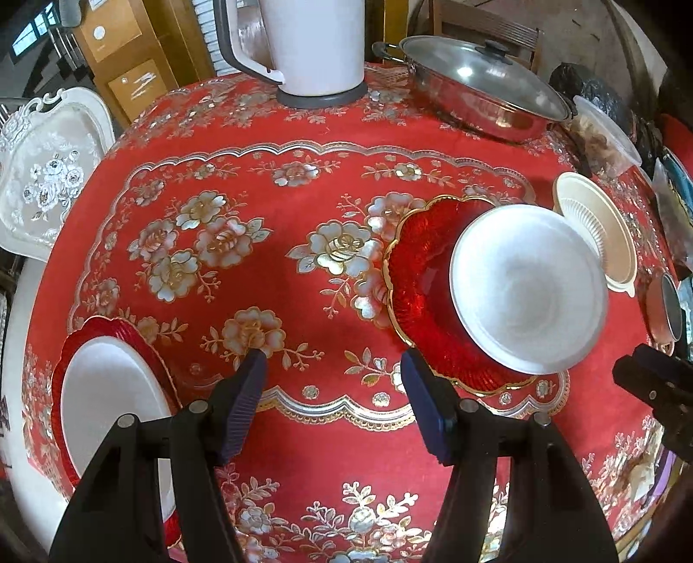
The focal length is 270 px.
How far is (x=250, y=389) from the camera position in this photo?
96 millimetres

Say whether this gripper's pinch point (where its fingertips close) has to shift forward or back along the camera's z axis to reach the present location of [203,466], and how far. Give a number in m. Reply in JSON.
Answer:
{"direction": "back", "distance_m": 0.080}

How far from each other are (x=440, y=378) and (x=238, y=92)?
0.508 metres

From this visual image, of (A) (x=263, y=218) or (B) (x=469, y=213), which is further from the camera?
(A) (x=263, y=218)

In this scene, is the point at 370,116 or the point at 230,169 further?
the point at 370,116

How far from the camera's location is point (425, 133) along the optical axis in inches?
11.05

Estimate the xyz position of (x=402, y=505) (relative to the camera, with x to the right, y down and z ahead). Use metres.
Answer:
(0.051, 0.164, 0.143)

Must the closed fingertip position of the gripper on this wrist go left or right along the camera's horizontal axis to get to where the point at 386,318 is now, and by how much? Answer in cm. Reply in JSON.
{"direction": "right", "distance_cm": 4.1}

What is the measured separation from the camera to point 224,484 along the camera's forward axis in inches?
6.04

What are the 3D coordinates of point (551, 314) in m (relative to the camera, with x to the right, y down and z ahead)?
(0.179, 0.025, 0.165)

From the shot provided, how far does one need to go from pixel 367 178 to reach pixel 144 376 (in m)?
0.258

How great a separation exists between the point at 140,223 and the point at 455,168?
37.5cm

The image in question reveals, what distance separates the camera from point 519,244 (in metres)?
0.181

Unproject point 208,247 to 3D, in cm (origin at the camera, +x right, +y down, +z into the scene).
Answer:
(-11.9, -3.5, 23.4)

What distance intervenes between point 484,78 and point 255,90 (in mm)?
392

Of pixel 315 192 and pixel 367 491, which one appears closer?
pixel 367 491

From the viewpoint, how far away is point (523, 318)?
0.587 feet

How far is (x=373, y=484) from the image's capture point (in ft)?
0.499

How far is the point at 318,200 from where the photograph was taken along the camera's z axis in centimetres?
24.6

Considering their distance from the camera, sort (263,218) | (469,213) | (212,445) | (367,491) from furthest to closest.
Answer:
(263,218)
(469,213)
(367,491)
(212,445)

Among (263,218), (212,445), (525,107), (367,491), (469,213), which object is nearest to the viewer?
(212,445)

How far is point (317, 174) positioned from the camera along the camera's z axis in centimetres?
25.8

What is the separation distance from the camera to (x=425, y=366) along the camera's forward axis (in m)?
0.099

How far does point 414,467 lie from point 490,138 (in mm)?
386

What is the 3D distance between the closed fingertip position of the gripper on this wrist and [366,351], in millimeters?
66

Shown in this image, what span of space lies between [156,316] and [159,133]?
1.160 ft

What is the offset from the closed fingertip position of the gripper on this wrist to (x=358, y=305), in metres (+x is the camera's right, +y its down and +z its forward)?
(0.019, -0.018, 0.074)
